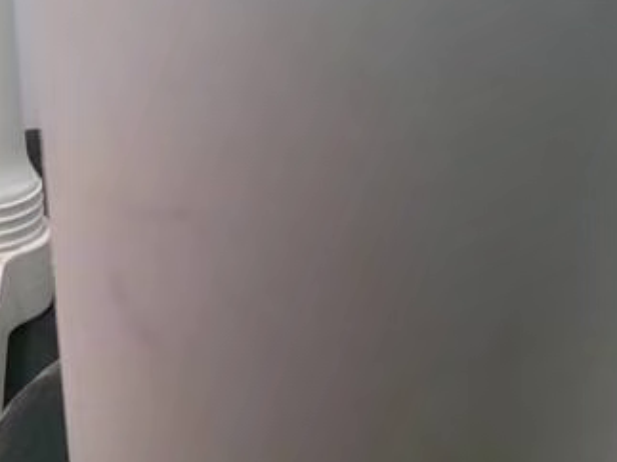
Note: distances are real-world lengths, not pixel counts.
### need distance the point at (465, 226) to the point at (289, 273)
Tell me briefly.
Straight line: 1.2 centimetres.

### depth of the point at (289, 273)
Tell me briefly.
Close to 5.2 centimetres.

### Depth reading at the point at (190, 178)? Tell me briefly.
Its depth is about 5.1 centimetres.

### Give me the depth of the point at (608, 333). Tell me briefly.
5.7 centimetres or so.

